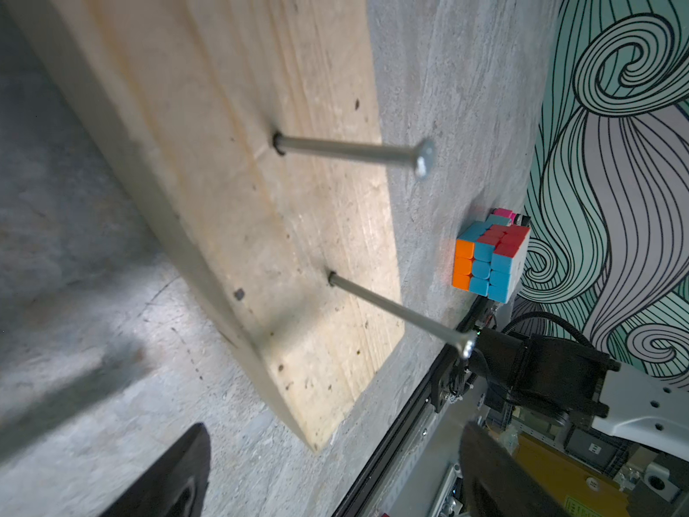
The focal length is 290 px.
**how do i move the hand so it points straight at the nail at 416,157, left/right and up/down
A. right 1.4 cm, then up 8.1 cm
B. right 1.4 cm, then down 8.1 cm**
A

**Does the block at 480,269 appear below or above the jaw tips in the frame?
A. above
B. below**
A

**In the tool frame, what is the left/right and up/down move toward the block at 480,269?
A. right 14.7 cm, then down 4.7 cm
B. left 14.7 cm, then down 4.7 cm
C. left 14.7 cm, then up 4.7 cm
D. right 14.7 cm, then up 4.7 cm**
A

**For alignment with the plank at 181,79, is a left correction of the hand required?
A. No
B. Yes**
B

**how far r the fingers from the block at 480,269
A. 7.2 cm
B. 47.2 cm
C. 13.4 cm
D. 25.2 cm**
D

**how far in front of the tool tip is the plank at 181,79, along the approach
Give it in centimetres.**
0.5 cm

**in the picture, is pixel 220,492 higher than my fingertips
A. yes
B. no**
B

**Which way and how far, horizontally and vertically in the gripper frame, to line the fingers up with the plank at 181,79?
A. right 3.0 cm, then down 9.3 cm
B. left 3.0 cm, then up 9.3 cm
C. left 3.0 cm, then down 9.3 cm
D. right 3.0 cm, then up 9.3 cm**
B

